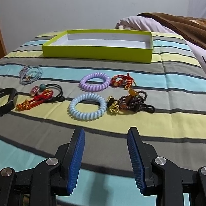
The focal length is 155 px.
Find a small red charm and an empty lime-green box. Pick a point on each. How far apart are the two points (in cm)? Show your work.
Small red charm: at (122, 80), depth ~ 27.1 cm
Empty lime-green box: at (96, 52), depth ~ 34.2 cm
Difference in the image plane ~ 8.6 cm
Depth difference = 34.2 - 27.1 = 7.1 cm
Total distance = sqrt(difference in the image plane**2 + depth difference**2) = sqrt(8.6**2 + 7.1**2) = 11.2 cm
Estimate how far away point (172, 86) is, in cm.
25.2
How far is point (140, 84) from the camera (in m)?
0.27
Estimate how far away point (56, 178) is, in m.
0.07
